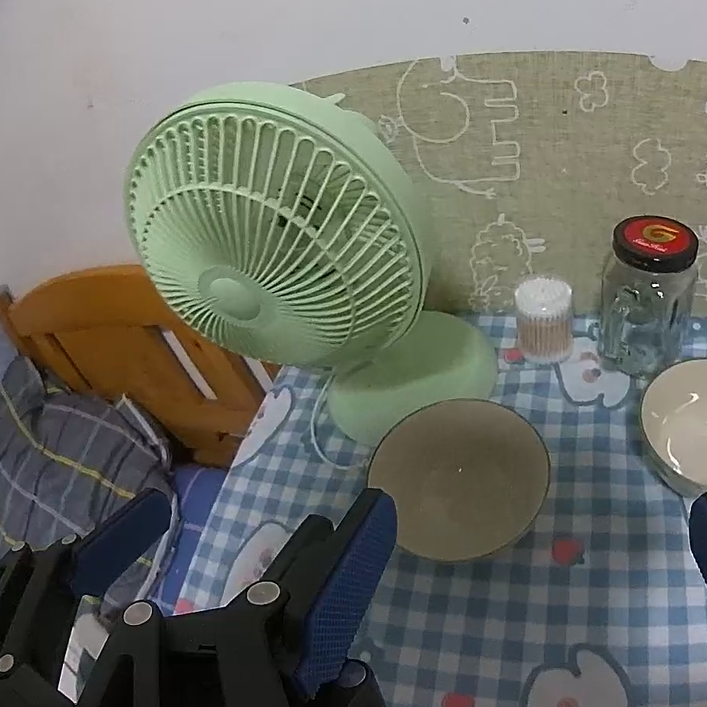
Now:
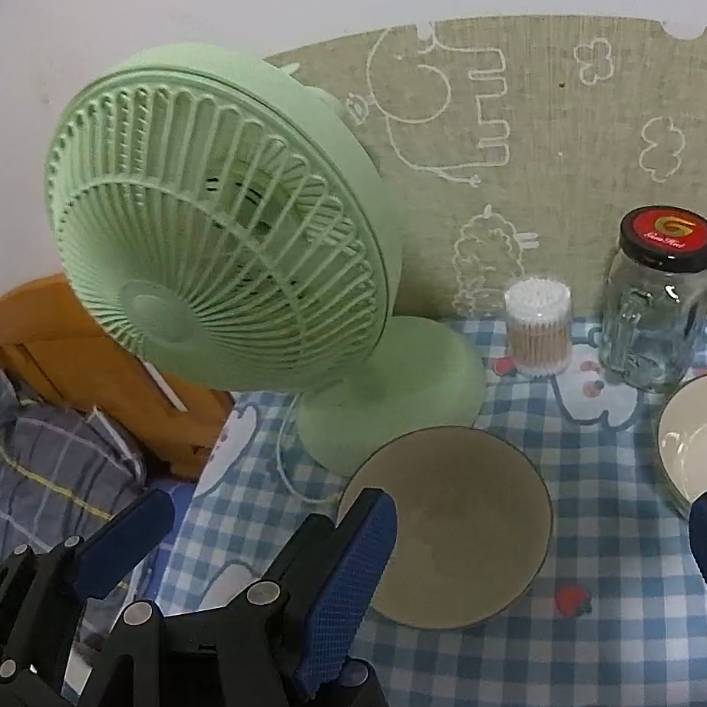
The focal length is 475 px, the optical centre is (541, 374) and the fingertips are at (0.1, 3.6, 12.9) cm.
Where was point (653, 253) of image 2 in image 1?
[640, 256]
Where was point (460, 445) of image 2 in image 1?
[474, 415]
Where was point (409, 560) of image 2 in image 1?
[425, 510]
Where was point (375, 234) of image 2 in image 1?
[415, 237]
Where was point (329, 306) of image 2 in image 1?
[375, 292]
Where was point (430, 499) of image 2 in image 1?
[444, 462]
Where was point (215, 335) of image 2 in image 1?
[281, 313]
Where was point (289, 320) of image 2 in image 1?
[344, 302]
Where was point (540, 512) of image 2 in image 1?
[540, 471]
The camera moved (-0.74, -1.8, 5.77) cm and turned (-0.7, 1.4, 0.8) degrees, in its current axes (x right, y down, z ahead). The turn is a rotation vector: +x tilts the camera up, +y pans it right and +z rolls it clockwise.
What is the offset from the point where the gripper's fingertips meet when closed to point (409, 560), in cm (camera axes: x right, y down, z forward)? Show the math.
Same point in image 1: (425, 510)
Lens distortion: too large to triangulate
Estimated depth ≈ 26.6 cm
Right of the camera ≈ -8.1 cm
Down from the camera ≈ 11.4 cm
From the fingertips = (right, down, depth) − fingertips = (-8.1, 11.4, 26.6) − (0.1, 3.6, 12.9) = (-8.2, 7.8, 13.7) cm
Is that point where the fingertips would close? no
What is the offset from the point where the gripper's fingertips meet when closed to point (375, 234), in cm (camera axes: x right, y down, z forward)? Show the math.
Same point in image 1: (415, 237)
Lens distortion: too large to triangulate
Estimated depth ≈ 17.3 cm
Right of the camera ≈ -6.5 cm
Down from the camera ≈ -5.5 cm
From the fingertips = (right, down, depth) − fingertips = (-6.5, -5.5, 17.3) − (0.1, 3.6, 12.9) = (-6.6, -9.1, 4.4) cm
Is that point where the fingertips would close? no
